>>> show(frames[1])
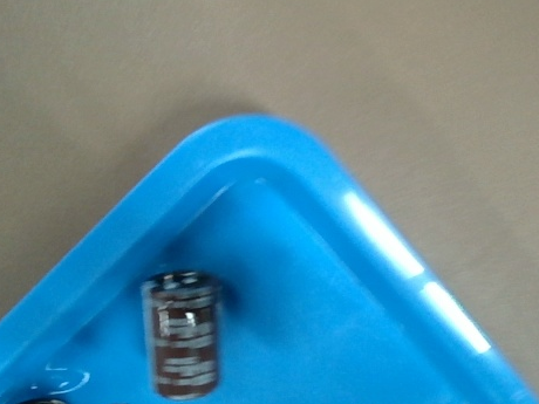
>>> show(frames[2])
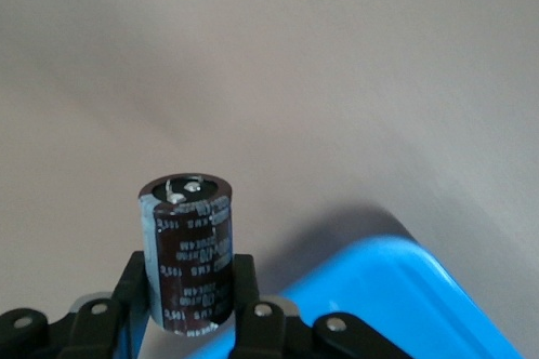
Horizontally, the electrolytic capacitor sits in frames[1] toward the left.
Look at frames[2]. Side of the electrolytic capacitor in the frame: left.
